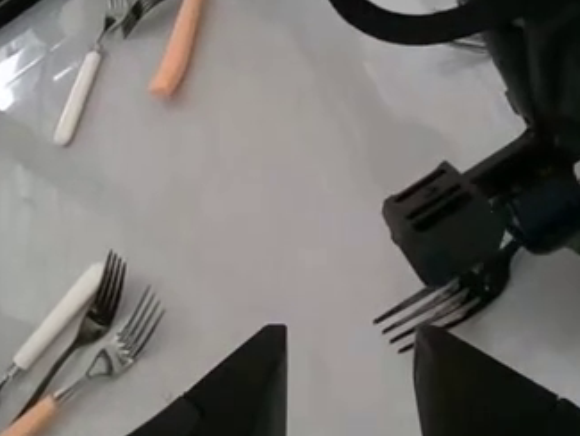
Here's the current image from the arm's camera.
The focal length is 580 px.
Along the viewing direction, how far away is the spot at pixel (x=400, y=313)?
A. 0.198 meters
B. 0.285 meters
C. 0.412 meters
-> B. 0.285 meters
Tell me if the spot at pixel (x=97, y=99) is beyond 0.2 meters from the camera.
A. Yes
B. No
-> A. Yes
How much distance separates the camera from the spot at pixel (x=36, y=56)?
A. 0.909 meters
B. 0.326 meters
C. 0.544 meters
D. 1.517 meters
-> C. 0.544 meters
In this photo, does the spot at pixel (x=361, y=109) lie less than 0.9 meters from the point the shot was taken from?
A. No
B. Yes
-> B. Yes
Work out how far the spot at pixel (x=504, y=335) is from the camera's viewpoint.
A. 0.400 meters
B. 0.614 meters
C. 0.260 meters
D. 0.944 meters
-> C. 0.260 meters
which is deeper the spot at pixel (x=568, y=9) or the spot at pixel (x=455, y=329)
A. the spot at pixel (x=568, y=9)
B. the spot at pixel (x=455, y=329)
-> B. the spot at pixel (x=455, y=329)
